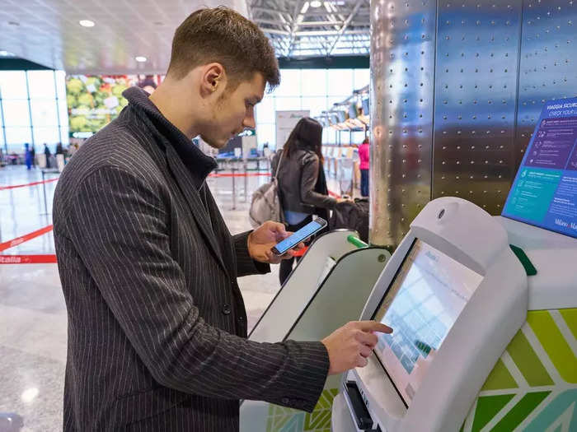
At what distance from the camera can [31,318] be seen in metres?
3.86

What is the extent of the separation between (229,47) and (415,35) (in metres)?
1.02

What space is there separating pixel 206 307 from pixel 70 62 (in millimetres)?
15675

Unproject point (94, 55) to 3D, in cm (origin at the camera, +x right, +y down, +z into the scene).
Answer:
(-552, -457, 1312)

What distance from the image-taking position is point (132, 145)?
91 cm

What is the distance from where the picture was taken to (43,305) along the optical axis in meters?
4.15

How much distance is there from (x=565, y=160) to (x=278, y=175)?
9.05 feet

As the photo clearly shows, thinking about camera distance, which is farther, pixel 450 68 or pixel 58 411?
pixel 58 411

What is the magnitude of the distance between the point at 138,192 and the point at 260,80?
0.45 metres

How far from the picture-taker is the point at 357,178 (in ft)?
39.4

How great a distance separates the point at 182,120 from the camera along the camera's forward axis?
3.41ft

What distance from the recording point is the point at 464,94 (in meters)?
1.75

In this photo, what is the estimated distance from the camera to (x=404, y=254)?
3.73ft

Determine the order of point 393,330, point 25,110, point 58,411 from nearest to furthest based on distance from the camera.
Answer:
point 393,330 < point 58,411 < point 25,110

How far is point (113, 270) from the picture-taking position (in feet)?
2.63

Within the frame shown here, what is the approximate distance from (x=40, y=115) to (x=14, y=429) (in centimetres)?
2325

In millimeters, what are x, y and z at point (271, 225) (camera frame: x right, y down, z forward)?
(-57, 31, 1564)

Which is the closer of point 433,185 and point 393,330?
point 393,330

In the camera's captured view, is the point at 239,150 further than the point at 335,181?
No

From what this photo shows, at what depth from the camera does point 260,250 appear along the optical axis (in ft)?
5.00

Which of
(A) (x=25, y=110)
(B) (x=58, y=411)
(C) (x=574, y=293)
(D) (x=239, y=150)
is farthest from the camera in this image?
(A) (x=25, y=110)

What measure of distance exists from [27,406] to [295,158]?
7.82 feet

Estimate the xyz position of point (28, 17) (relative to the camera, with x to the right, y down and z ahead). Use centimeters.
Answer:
(-532, -406, 944)
